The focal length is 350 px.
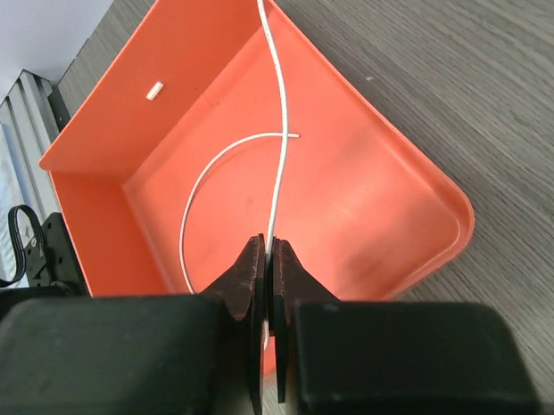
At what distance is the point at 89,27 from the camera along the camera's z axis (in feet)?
1.34

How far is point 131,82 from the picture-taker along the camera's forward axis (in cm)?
21.8

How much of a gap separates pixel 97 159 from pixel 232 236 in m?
0.12

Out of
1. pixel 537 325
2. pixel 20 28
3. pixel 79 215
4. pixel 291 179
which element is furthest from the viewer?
pixel 20 28

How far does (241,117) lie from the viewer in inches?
9.27

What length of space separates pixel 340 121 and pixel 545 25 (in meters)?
0.10

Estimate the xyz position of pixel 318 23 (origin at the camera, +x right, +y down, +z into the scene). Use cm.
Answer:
(2.5, -11.4, 21.5)

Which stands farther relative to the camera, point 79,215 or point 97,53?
point 97,53

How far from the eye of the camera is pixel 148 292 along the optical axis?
9.16 inches

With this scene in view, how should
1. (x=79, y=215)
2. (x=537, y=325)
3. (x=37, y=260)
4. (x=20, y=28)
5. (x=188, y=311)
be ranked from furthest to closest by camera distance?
1. (x=20, y=28)
2. (x=37, y=260)
3. (x=79, y=215)
4. (x=537, y=325)
5. (x=188, y=311)

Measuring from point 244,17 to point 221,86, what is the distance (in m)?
0.05

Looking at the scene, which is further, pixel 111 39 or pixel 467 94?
pixel 111 39

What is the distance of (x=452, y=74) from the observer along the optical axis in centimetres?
17.1

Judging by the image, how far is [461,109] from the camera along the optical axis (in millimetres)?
167

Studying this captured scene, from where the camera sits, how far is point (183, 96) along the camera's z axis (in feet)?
0.82

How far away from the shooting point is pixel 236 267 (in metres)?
0.11

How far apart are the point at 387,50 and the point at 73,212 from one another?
0.718 ft

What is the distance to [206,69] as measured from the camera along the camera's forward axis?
0.787 feet

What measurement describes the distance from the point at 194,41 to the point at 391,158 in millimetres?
142

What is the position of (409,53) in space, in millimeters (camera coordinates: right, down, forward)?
(70, -82, 184)

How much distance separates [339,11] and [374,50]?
38 millimetres

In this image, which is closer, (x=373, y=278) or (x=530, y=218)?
(x=530, y=218)

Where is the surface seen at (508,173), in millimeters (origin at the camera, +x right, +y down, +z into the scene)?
(103, -15, 154)
